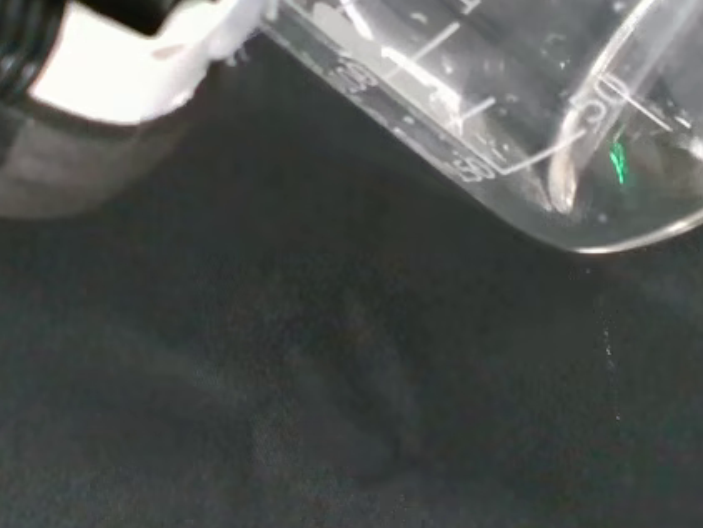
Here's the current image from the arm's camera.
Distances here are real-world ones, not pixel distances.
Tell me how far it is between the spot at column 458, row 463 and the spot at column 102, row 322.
Straight line: 0.092 m.

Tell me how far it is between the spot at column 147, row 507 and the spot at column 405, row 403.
Straight line: 0.066 m.

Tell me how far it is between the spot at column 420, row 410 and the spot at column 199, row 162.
Straight line: 0.082 m.

